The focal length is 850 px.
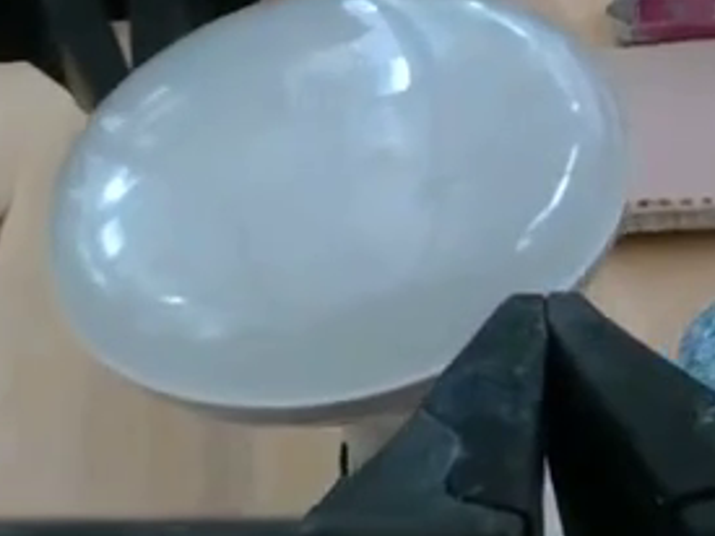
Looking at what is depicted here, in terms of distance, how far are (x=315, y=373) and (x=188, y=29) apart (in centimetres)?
9.1

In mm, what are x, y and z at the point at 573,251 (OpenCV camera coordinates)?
(32, -2, 121)

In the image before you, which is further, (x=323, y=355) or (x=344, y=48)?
(x=344, y=48)

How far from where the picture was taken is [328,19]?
15.9cm

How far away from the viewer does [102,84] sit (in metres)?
0.174

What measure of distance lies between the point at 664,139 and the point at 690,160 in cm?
1.7

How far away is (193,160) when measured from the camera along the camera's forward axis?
146mm

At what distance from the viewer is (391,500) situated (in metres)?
0.061

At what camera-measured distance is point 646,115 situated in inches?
14.09

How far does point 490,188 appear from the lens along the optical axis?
0.129m

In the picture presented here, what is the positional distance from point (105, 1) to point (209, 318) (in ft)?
0.292

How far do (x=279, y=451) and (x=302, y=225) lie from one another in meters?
0.176

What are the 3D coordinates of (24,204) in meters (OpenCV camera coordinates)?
(-0.157, -0.031, 0.423)

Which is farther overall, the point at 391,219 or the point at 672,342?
the point at 672,342

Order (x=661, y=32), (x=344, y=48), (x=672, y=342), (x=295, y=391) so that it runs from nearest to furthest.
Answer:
(x=295, y=391) < (x=344, y=48) < (x=672, y=342) < (x=661, y=32)

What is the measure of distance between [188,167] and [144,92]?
0.023 m

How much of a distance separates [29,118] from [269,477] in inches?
11.09

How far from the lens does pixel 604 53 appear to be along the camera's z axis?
0.406 m

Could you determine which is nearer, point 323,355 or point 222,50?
point 323,355

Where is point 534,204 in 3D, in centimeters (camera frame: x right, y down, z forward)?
(2.7, -1.0, 12.6)

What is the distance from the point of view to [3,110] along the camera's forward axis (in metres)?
0.488

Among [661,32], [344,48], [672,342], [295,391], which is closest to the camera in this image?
[295,391]

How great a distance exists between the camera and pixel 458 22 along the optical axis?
152 millimetres
